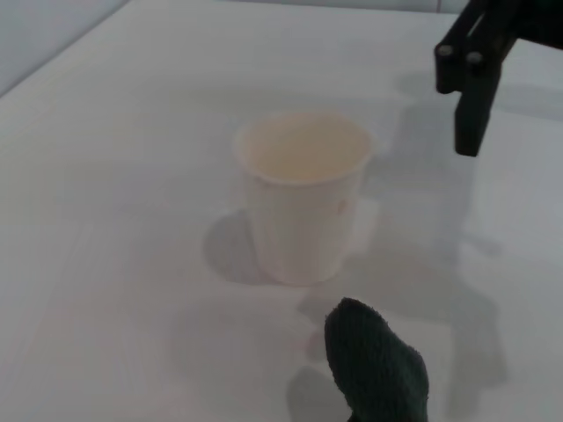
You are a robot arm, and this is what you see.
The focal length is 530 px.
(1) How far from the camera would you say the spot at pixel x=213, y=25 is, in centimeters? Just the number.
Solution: 61
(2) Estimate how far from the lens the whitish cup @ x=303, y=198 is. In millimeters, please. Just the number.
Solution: 250
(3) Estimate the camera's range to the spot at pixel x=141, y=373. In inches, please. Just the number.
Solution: 10
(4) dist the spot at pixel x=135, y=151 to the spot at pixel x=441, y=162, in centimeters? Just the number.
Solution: 23
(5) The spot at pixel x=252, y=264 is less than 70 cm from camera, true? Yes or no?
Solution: Yes
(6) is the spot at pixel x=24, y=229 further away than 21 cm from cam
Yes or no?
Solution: Yes
